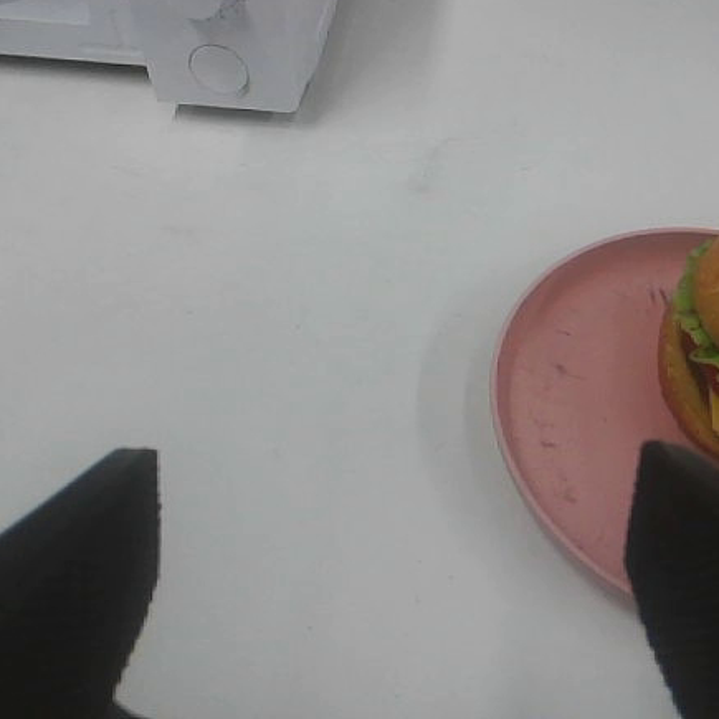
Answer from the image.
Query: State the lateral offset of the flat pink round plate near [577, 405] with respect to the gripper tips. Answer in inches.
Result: 3.7 inches to the right.
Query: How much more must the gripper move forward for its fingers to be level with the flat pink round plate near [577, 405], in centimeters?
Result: 25.0 centimeters.
